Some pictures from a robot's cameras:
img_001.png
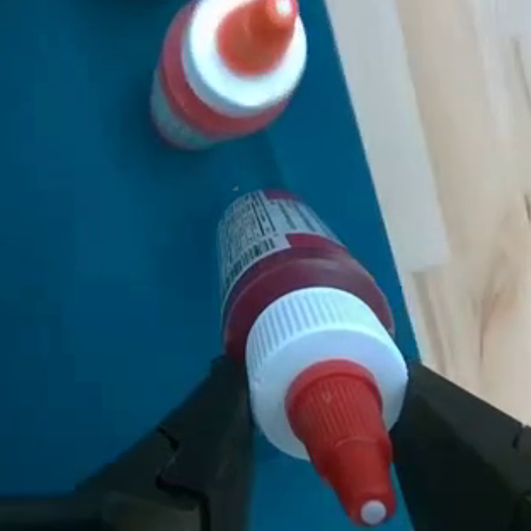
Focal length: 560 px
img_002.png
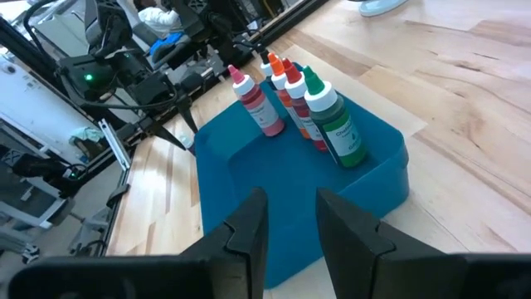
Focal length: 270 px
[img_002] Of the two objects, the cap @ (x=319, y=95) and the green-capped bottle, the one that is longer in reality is the green-capped bottle.
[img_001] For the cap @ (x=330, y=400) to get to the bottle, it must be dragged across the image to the left.
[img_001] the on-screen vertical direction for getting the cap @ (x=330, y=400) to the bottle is up
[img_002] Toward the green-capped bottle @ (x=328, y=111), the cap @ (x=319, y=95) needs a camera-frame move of 0.4 inches to the right, 0.6 inches down and 0.2 inches forward.
